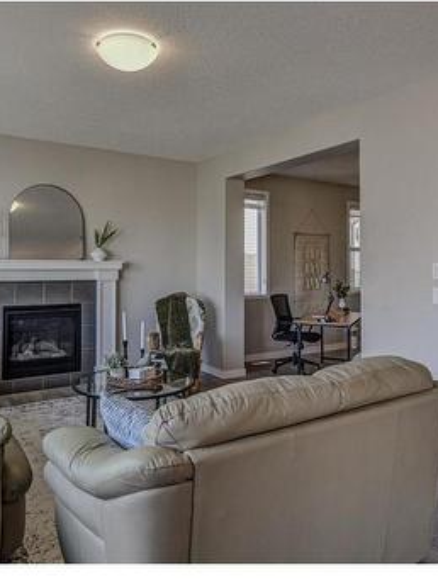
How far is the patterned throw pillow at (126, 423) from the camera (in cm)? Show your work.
Edges: (125, 397), (125, 448)
Physical span ≈ 18.1 cm
Span in pixels = 448 - 397 = 51 px
Focal length ≈ 470 px
Depth = focal length · physical span / span in pixels = 470 · 18.1 / 51 = 166.8 cm
